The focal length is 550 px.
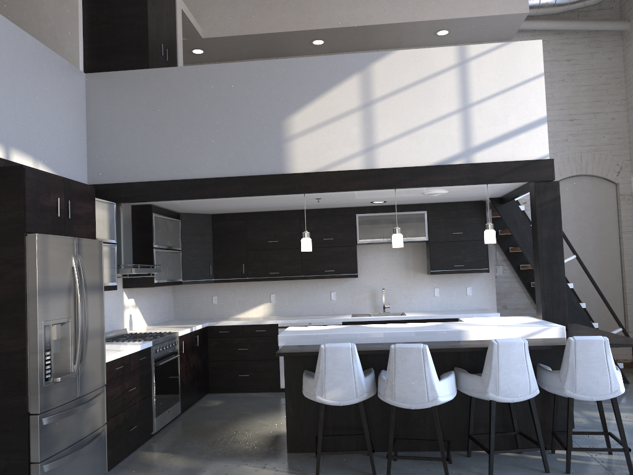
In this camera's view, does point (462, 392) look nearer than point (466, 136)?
Yes

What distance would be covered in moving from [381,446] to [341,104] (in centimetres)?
303

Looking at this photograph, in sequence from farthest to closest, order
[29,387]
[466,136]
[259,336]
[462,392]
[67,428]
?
[259,336]
[466,136]
[462,392]
[67,428]
[29,387]

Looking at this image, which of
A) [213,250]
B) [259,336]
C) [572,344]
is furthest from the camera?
[213,250]

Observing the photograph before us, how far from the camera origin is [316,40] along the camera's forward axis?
7459 millimetres

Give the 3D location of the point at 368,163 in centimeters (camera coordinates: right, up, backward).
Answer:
(48, 76, -509)

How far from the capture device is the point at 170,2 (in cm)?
607

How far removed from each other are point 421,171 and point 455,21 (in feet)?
10.2

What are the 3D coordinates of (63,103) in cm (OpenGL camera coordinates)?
(-229, 129, -495)

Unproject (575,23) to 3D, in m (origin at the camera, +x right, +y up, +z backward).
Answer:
(3.49, 3.00, -7.40)

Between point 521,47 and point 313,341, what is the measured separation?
3.26 m

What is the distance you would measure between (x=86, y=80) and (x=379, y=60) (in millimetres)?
2851

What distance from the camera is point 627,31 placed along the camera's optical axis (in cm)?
743

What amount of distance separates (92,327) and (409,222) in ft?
13.9

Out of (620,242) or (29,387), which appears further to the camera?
(620,242)

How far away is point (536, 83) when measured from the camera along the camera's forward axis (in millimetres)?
4986

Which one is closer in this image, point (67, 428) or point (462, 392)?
point (67, 428)

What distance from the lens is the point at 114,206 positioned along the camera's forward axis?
5.11m

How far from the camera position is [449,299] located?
23.8 ft

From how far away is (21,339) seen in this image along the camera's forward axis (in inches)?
130

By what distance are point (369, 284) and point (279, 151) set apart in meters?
2.80

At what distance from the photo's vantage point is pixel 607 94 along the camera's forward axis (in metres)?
7.57

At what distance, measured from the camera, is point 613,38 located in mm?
7594
